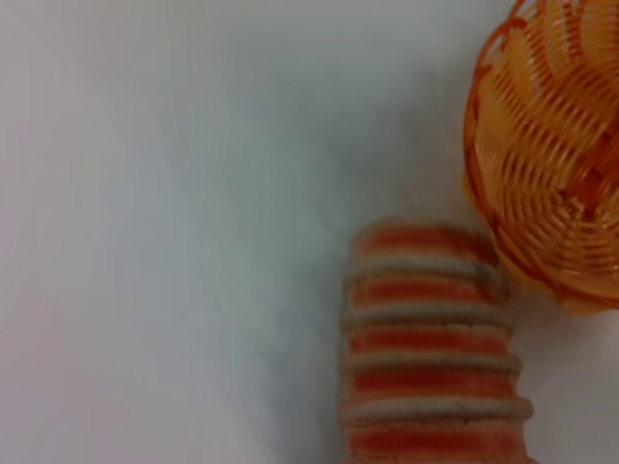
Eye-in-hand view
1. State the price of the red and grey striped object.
Can't tell its price from the photo
2. Which of these is closer to the viewer: the basket at pixel 551,145 or the spot at pixel 430,348? Reply in plain English.
It's the spot at pixel 430,348.
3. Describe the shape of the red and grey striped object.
Long, ridged, with a rounded end
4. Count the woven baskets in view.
There is one woven basket.
5. In this image, which is closer: the spot at pixel 222,85 or the spot at pixel 337,439? Reply in plain English.
The spot at pixel 337,439 is closer.
